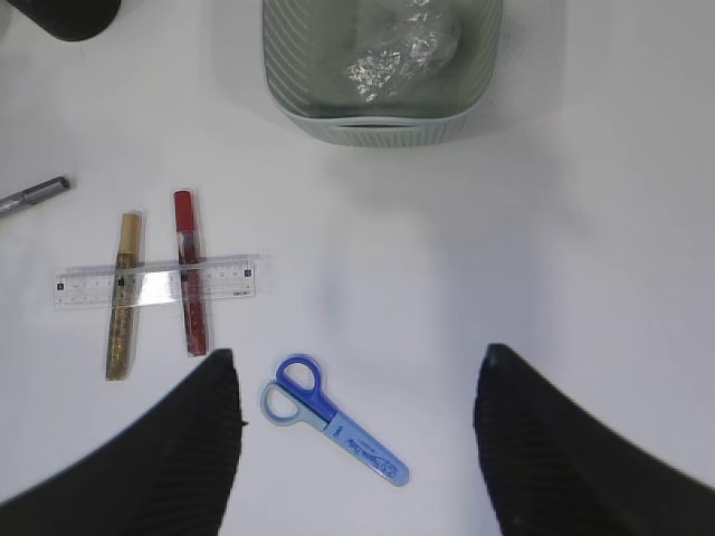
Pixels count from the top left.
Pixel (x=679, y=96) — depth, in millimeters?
411 mm.
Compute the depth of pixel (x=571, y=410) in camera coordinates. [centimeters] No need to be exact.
9 cm.
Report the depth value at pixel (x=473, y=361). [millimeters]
404 mm.
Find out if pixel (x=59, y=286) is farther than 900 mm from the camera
No.
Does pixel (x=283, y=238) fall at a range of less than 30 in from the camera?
Yes.
